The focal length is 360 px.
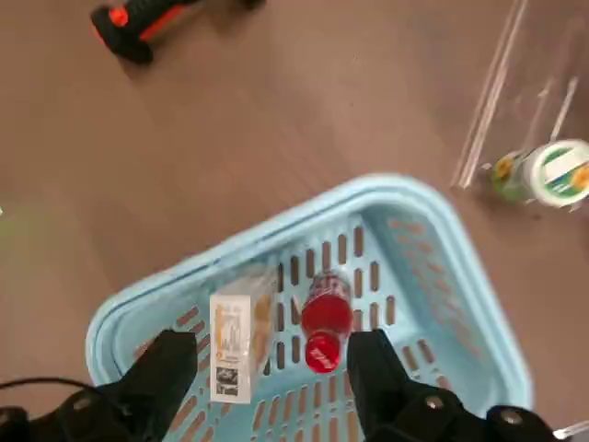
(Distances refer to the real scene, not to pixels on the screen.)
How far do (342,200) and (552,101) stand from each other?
0.319m

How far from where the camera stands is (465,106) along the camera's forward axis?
16.33 inches

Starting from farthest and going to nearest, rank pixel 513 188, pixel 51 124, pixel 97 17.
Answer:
1. pixel 51 124
2. pixel 97 17
3. pixel 513 188

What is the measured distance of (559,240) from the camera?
0.417m

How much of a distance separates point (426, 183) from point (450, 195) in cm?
3.2

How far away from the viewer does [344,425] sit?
13.61 inches

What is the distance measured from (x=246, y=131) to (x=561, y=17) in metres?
0.380

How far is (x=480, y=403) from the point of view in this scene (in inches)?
11.21

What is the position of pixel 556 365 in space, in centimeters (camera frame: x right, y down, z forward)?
(31.7, 17.2, 43.2)

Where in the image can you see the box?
(231, 346)

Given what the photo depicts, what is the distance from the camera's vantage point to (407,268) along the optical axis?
419 mm

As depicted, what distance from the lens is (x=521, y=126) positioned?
0.410m

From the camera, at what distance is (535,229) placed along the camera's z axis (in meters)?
0.419

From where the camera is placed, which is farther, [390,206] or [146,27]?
[146,27]

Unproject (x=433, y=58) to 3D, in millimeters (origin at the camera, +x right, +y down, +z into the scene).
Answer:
(160, -195, 413)

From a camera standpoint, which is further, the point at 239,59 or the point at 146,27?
the point at 239,59

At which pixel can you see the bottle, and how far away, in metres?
[322,320], 0.315 metres

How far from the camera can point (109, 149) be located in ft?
1.538

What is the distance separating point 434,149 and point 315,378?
1.050 ft
